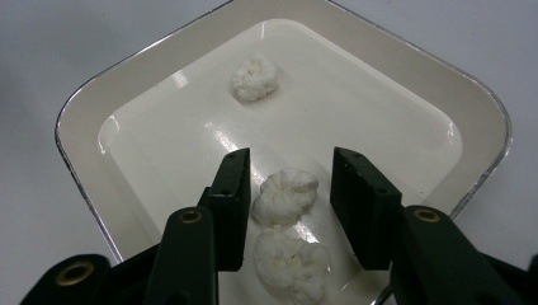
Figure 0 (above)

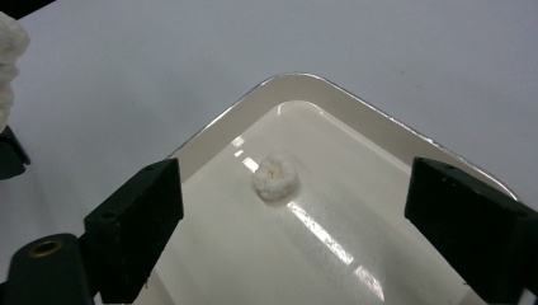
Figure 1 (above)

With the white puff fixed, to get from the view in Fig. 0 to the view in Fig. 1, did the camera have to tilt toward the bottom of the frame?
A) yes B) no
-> B
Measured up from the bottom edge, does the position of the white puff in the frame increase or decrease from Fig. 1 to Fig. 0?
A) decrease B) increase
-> B
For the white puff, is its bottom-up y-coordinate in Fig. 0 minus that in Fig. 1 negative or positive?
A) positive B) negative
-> A
